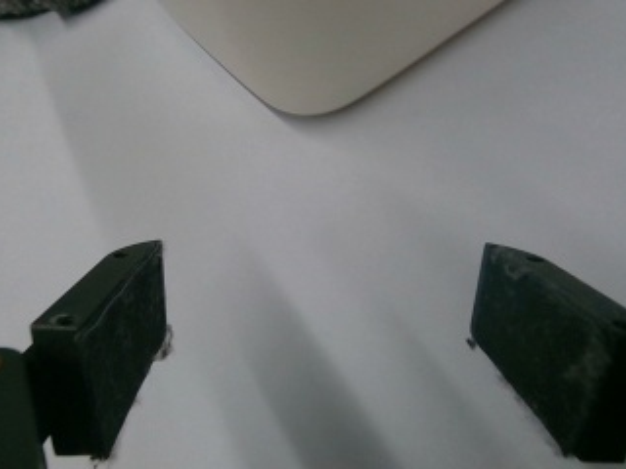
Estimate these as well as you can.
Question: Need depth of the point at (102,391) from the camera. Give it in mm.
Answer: Depth: 67 mm.

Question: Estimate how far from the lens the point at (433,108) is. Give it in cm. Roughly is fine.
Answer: About 18 cm.

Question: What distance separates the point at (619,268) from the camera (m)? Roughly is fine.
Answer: I'd estimate 0.13 m.

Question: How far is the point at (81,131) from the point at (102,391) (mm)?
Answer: That's roughly 207 mm.

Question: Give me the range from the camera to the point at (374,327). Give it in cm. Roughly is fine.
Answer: It's 14 cm away.

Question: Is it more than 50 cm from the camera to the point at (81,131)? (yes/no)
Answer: No.

